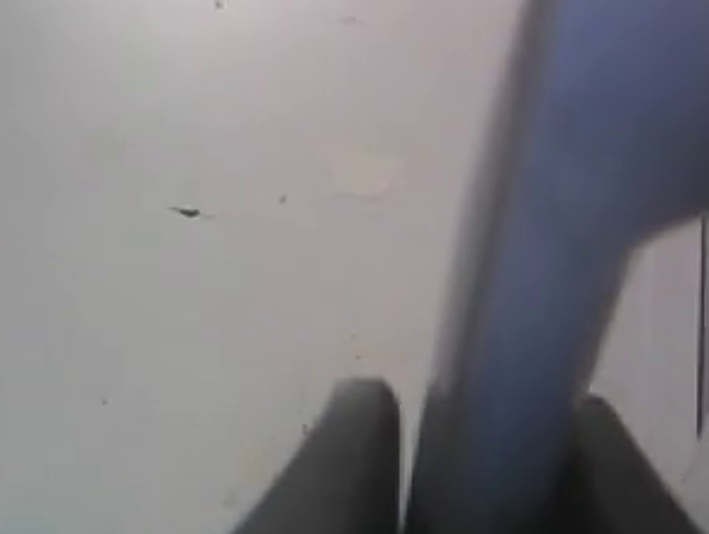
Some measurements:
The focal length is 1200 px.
[request] Please report the distance between the lens and the point at (x=215, y=486).
[reply] 30.3 cm
[request] Please report the distance between the lens and the point at (x=325, y=484).
[reply] 9.6 cm
[request] Please report the distance between the lens and the point at (x=203, y=335).
[reply] 33.3 cm
[request] Please report the distance between the lens and the point at (x=639, y=330).
[reply] 33.8 cm
[request] Please report the distance between the lens and the point at (x=298, y=464).
[reply] 10.0 cm
[request] Please report the distance between the lens and the point at (x=308, y=249).
[reply] 35.4 cm
[request] distance from camera to the point at (x=6, y=176)?
[reply] 36.8 cm
